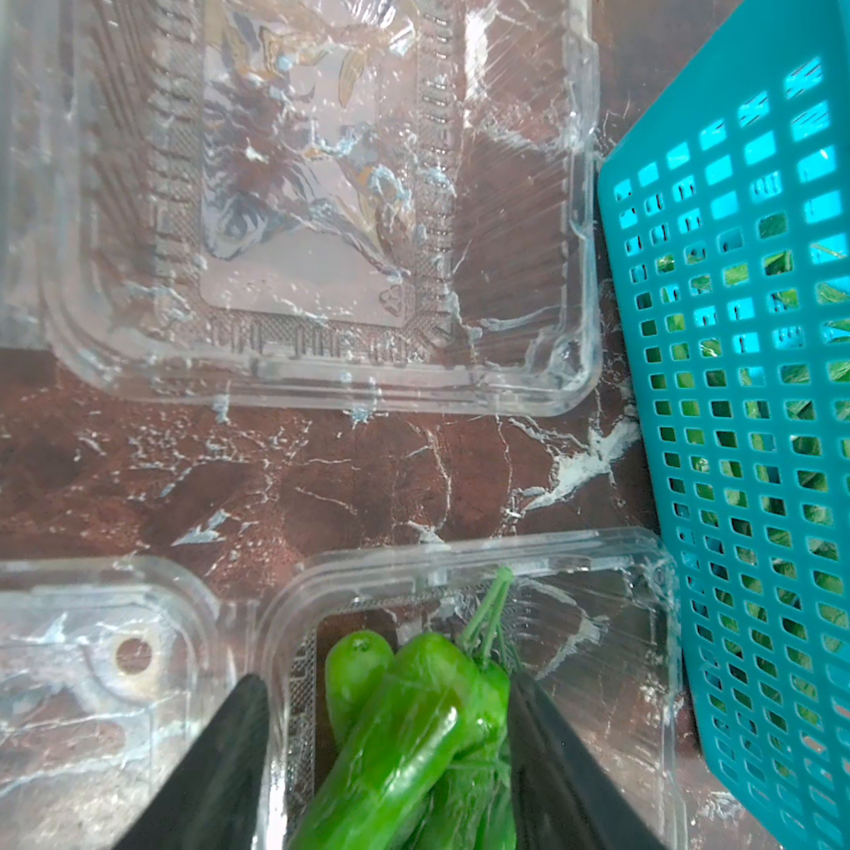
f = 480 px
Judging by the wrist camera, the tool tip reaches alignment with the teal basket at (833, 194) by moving up.
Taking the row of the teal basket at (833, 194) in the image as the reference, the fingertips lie below it.
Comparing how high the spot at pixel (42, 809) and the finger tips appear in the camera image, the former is lower.
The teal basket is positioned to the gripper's right.
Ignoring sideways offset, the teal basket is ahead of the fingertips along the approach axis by 0.076 m.
